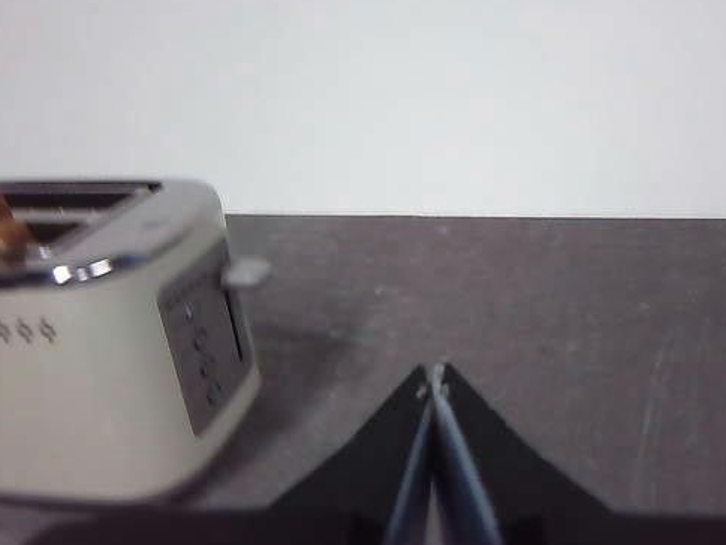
**Question:** How far ahead, along the approach direction, is the toaster seen at (101, 363) from the gripper fingers? Round it.
**Answer:** 9 inches

**Question:** Does aligning the hand with the toaster seen at (101, 363) involve moving right?
**Answer:** Nope

